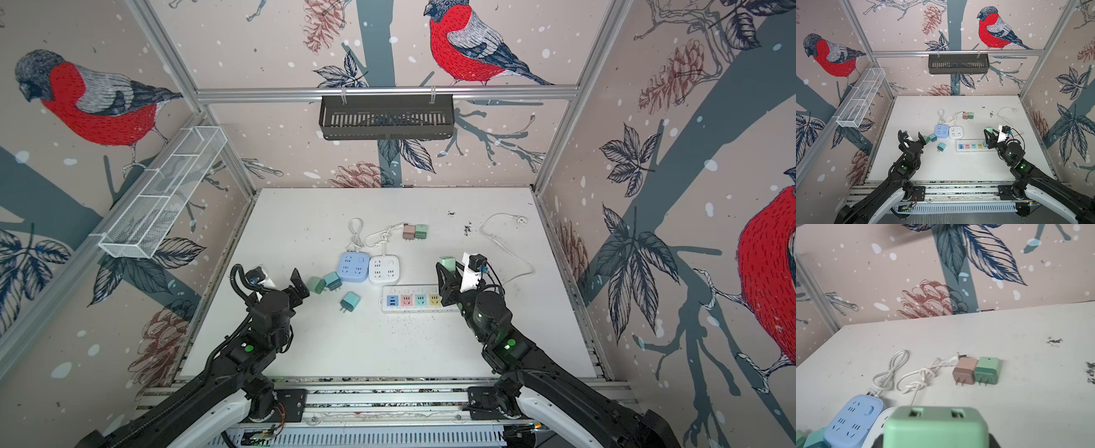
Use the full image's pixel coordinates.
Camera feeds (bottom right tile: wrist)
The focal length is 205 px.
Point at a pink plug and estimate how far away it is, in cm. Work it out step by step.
Location: (964, 373)
Edge pixels: (962, 383), (966, 357)
Span in the image = sqrt((966 - 962)^2 + (383 - 357)^2) = 26 px
Real span: about 5.3 cm
Depth = focal length * real span / span in the image = 205 * 5.3 / 26 = 41.8 cm
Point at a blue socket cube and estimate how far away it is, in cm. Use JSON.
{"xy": [853, 429], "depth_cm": 36.0}
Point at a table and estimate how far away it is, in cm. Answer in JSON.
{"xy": [1071, 432], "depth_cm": 27.7}
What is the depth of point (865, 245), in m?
0.669
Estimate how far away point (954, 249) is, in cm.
57.8
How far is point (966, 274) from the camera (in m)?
0.602
